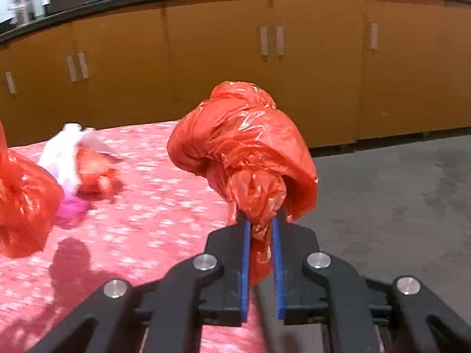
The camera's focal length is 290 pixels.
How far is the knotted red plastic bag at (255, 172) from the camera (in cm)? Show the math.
Real span ≈ 4.6 cm
Edge pixels: (220, 195), (304, 141)
Span in pixels = √((304 - 220)² + (195 - 141)²) = 100 px
Distance = focal length × real span / span in pixels = 290 × 4.6 / 100 = 13.3 cm
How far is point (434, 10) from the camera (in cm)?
103.5
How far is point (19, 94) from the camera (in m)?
0.977
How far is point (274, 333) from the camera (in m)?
0.628
